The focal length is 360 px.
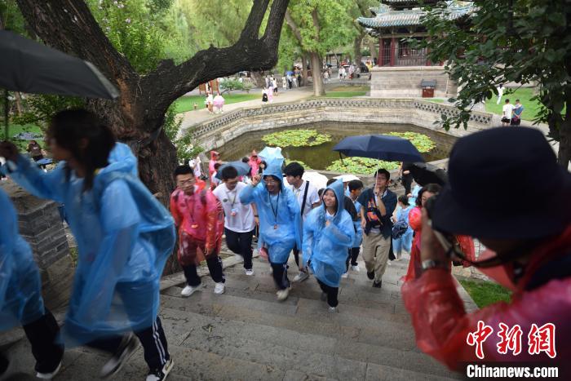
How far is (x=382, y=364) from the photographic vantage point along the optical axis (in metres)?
2.74

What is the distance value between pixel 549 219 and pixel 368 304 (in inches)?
131

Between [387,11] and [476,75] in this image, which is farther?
[387,11]

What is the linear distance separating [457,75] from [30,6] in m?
4.08

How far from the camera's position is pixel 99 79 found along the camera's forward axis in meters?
2.01

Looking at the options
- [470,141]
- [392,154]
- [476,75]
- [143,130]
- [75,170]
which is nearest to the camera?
[470,141]

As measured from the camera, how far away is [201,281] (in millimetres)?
4184

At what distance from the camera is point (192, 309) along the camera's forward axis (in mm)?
3514

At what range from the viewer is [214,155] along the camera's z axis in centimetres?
913

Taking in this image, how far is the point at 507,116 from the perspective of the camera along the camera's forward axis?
13953 millimetres

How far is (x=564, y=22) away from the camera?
2.45 m

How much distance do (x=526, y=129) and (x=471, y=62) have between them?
2806 millimetres

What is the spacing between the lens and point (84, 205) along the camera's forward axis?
2098 mm

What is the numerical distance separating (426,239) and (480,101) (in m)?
3.01

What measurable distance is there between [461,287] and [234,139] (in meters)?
16.3

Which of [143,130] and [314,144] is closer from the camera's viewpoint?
[143,130]

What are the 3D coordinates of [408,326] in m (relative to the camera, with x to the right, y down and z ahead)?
(1.16, 1.29, 3.43)

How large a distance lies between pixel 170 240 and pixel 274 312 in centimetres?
161

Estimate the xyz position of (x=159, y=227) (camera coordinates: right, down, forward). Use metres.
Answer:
(-0.82, 0.24, 2.35)

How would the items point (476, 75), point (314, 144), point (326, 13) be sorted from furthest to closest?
1. point (326, 13)
2. point (314, 144)
3. point (476, 75)

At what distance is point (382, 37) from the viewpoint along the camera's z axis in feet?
78.9

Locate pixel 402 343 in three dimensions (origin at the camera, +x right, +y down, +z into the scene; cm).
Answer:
(101, 133, 315)

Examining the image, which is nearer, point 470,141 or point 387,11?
point 470,141
